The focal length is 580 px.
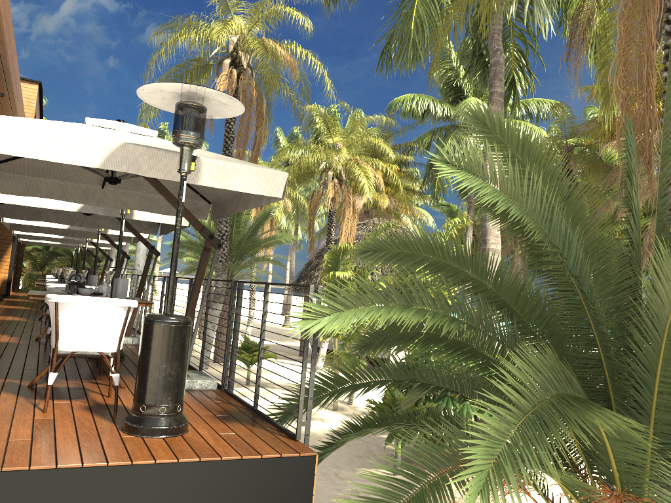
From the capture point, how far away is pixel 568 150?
1972 cm

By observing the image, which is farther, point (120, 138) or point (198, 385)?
point (198, 385)

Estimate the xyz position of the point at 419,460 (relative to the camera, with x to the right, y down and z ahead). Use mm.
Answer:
(457, 1195, 3150)

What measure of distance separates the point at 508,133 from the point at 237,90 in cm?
1596

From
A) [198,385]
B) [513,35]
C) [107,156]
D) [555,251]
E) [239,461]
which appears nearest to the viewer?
[239,461]

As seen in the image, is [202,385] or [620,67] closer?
[202,385]

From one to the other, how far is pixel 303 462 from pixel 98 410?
160cm

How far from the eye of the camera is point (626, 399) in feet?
13.8

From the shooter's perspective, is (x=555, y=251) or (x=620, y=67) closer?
(x=555, y=251)

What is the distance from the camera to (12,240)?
18.8 m

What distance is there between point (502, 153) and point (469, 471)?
2941 mm

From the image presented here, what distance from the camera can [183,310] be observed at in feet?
182

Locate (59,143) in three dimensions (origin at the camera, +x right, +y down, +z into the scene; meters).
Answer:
(-1.85, -0.65, 3.90)

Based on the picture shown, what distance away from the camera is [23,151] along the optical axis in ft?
12.5

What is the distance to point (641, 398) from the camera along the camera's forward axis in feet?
12.2

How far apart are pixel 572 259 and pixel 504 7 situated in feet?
19.2

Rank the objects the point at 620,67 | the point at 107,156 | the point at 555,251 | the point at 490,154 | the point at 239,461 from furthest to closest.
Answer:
the point at 620,67 > the point at 107,156 > the point at 555,251 > the point at 490,154 > the point at 239,461

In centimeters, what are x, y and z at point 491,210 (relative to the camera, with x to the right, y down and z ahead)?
(158, -30, 586)

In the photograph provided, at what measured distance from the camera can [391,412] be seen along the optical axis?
16.3 feet

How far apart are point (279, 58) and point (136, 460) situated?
15.6m

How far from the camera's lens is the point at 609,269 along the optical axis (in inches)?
169

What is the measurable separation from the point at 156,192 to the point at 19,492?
13.4ft

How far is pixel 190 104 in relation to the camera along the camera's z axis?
3.75 metres
